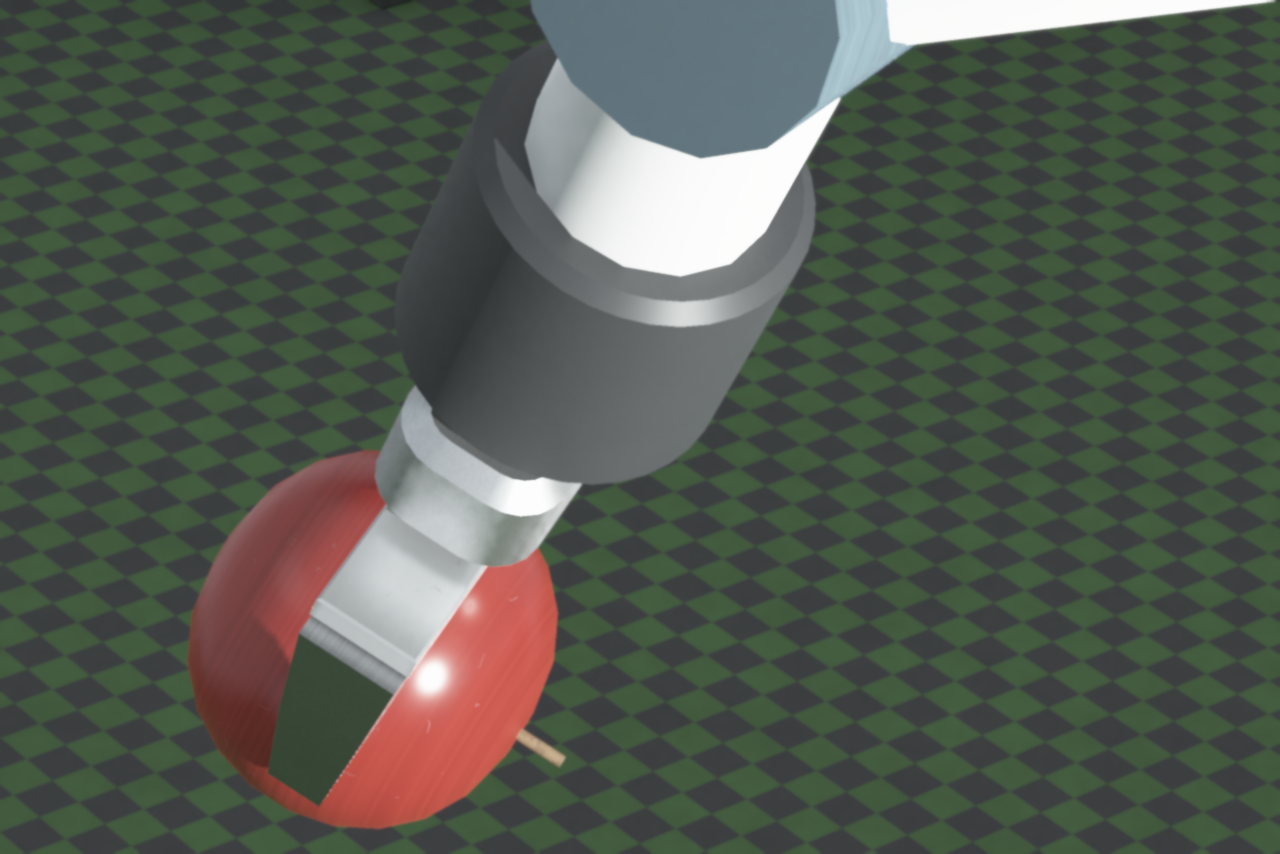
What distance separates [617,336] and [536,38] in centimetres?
290.9

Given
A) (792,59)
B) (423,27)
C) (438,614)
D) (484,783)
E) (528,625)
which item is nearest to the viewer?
(792,59)

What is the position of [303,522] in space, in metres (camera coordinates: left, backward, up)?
(0.065, -1.024, -0.018)

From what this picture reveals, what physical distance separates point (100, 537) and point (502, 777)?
339mm

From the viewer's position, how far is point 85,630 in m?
3.087

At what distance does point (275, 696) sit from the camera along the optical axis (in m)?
1.019

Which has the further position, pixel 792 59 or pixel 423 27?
pixel 423 27

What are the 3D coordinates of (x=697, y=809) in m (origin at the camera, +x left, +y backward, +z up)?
(-0.032, -2.964, -0.212)

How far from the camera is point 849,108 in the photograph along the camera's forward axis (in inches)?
146.94

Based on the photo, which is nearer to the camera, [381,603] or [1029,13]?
[1029,13]

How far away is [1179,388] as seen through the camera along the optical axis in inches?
134.34

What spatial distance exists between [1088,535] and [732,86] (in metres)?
2.426

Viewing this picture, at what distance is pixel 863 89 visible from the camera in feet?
12.335

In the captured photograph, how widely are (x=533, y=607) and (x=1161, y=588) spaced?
219.1 centimetres

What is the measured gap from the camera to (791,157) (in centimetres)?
88.5

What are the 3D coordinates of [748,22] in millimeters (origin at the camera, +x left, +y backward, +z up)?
(-17, -831, 63)

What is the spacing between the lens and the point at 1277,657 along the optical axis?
10.296 feet

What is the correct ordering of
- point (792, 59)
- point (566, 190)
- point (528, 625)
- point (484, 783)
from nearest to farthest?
point (792, 59), point (566, 190), point (528, 625), point (484, 783)

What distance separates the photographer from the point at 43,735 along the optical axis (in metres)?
2.990

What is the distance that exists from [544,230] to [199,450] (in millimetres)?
2386

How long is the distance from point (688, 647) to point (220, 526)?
300 mm

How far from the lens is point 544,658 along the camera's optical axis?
1040 mm

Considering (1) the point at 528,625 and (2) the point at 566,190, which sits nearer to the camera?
(2) the point at 566,190
